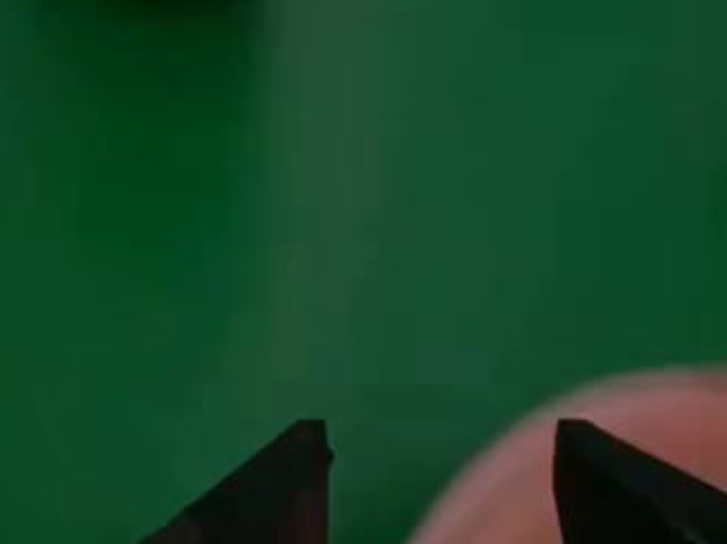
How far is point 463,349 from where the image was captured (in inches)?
11.11

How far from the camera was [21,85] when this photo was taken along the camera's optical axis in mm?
280

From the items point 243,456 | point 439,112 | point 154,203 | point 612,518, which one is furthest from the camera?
point 439,112

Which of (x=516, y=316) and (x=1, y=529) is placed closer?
(x=1, y=529)

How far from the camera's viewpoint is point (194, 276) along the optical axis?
0.265 meters

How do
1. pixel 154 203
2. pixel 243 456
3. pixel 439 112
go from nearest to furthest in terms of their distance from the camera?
pixel 243 456
pixel 154 203
pixel 439 112

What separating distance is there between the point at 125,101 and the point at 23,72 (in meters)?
0.038

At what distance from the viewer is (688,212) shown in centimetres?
34.2

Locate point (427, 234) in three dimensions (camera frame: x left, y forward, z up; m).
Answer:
(-0.027, 0.300, 0.015)

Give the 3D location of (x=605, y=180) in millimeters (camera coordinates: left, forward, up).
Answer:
(-113, 337, 42)

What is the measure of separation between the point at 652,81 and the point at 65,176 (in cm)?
28.5

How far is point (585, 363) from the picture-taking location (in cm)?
29.3

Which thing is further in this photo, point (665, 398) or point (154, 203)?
point (154, 203)

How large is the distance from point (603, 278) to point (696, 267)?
0.052 meters

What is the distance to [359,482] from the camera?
0.249 meters

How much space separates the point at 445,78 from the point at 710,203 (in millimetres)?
143

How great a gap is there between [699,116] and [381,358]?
0.738 feet

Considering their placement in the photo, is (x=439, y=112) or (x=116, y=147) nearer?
(x=116, y=147)

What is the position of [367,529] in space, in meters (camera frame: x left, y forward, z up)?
(-0.002, 0.243, -0.089)

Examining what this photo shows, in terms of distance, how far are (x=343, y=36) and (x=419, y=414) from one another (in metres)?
0.174

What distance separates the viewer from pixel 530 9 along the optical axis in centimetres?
37.2

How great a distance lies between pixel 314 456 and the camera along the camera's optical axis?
9.0 centimetres

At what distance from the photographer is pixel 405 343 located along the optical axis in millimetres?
276
